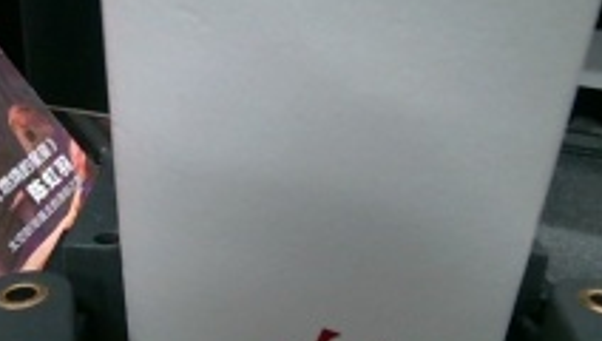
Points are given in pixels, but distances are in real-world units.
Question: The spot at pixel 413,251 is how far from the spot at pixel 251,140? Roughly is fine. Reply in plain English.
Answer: Measured in 3D, the distance from the spot at pixel 251,140 to the spot at pixel 413,251 is 0.02 m.

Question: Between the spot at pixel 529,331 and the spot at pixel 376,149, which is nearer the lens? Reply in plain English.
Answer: Between the spot at pixel 376,149 and the spot at pixel 529,331, the one that comes first in depth is the spot at pixel 376,149.

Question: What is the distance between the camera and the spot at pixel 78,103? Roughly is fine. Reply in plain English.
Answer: The camera's distance to the spot at pixel 78,103 comes out to 1.53 m.

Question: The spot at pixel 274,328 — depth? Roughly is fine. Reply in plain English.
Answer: The depth of the spot at pixel 274,328 is 0.07 m.

